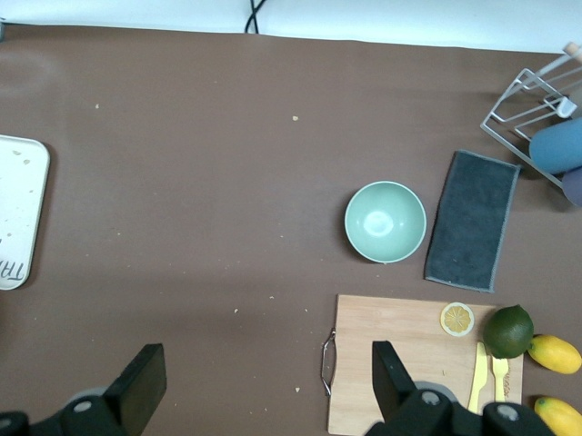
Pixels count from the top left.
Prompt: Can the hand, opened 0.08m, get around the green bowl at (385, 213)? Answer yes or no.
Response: No

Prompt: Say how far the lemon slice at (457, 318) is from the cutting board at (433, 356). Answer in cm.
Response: 7.8cm

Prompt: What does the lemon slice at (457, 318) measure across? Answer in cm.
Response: 5.8cm

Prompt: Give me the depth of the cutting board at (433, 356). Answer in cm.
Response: 60.2cm

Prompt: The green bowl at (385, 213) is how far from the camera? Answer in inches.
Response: 24.0in

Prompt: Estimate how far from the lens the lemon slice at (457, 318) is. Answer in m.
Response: 0.605m

